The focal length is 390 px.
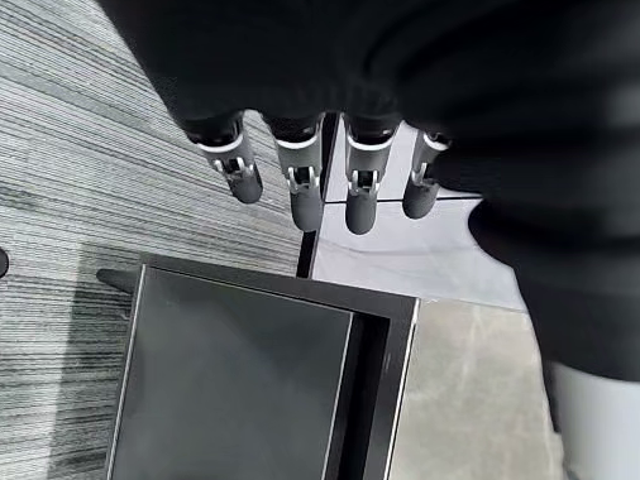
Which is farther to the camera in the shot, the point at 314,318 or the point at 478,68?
the point at 314,318

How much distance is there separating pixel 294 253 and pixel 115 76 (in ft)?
1.561

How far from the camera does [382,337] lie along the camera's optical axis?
26.1 cm

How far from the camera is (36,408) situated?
633mm

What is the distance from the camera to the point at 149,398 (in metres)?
0.475

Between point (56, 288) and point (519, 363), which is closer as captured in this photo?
point (519, 363)

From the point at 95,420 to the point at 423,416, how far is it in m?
0.680

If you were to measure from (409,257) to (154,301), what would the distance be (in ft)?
1.455

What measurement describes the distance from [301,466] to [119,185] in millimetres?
564

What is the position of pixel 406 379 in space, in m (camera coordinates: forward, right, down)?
(0.242, 0.055, 0.089)

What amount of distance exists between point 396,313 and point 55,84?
0.616m

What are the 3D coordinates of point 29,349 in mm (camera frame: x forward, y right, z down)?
(622, -440, 169)

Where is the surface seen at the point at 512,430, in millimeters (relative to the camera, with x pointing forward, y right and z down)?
(196, 103, 101)

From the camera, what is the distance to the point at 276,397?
32.2cm

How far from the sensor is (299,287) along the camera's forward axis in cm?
32.1

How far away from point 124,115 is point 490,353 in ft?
2.199

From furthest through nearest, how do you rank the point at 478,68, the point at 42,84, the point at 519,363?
the point at 42,84, the point at 519,363, the point at 478,68

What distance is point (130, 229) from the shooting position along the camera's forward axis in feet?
2.310

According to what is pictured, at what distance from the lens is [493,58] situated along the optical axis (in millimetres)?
52

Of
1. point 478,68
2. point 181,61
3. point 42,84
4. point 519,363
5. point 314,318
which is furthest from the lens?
point 42,84

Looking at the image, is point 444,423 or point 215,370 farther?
point 215,370

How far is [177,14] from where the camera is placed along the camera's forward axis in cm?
6.7

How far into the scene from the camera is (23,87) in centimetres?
59.2
